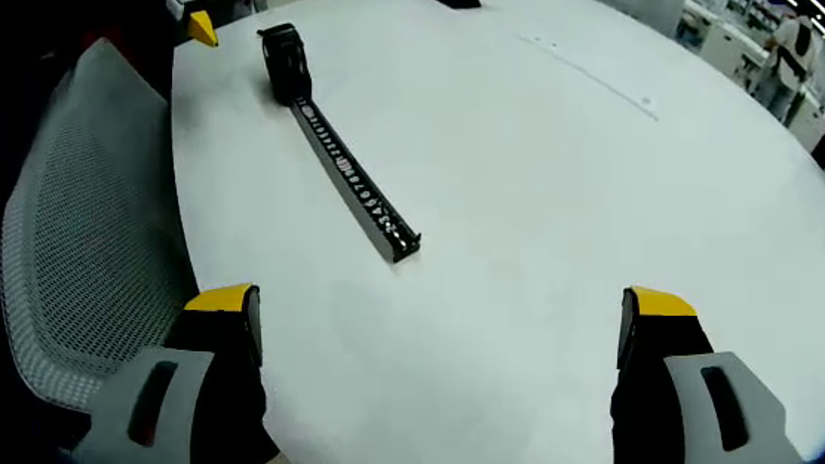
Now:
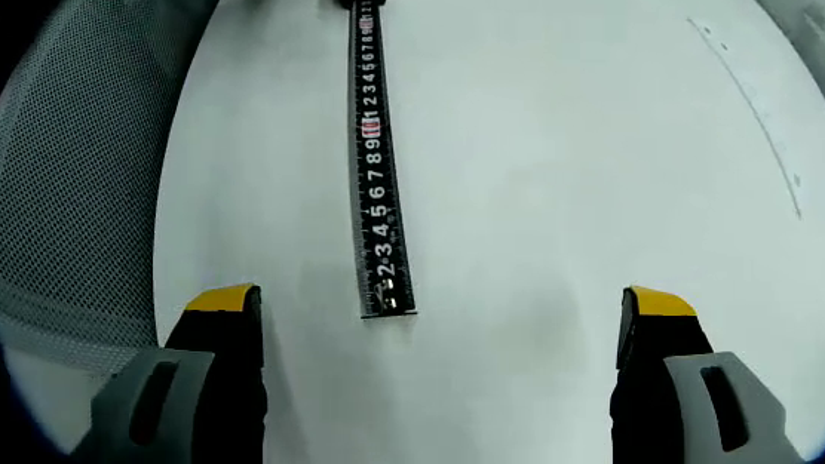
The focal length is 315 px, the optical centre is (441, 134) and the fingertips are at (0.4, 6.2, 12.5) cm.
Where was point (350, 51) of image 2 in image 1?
[305, 130]
